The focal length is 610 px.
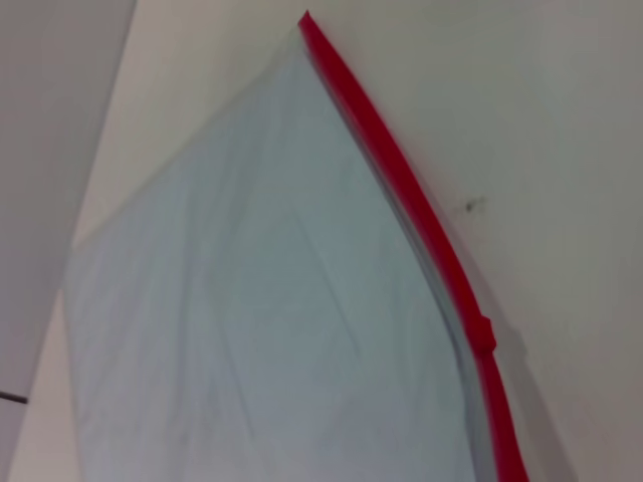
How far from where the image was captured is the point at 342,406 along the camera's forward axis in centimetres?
25.1

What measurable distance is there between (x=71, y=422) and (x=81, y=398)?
1.5cm

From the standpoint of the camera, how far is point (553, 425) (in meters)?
0.199

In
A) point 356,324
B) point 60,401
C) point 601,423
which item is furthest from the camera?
point 60,401

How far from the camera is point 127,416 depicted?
33.6cm

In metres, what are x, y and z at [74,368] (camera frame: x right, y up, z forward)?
(-0.151, -0.079, 0.389)

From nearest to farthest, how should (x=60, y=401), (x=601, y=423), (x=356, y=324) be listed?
(x=601, y=423) < (x=356, y=324) < (x=60, y=401)

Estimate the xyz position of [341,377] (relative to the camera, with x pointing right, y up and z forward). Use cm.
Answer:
(1.1, -5.6, 25.8)

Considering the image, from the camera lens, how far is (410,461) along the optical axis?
22.3 centimetres

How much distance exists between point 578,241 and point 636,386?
5.4 cm

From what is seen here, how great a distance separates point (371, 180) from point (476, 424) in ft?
0.409

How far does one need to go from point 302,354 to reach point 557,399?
0.367 ft

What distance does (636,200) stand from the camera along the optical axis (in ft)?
0.698

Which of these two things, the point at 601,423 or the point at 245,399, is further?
the point at 245,399

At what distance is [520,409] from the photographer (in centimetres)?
20.7

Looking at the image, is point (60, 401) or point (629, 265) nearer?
point (629, 265)

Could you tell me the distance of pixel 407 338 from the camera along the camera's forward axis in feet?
0.805

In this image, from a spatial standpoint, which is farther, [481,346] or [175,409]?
[175,409]

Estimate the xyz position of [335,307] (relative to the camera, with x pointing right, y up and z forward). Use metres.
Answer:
(0.009, -0.029, 0.274)

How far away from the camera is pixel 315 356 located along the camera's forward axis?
0.270 metres

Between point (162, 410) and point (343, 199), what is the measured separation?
144 mm

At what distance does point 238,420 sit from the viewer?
11.17 inches

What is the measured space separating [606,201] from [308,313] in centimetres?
13.2
